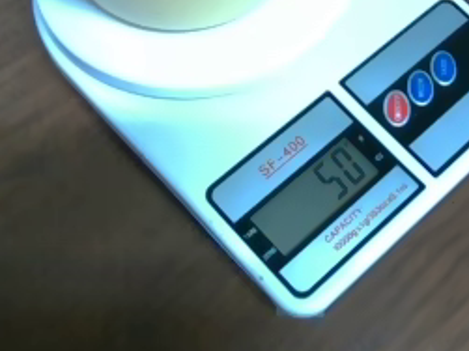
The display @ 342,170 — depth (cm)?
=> 23.6 cm
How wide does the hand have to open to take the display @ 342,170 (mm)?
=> 19 mm
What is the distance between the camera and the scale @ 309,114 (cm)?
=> 24.3 cm
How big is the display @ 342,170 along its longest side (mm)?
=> 50 mm
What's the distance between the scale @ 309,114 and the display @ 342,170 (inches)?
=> 1.1 in
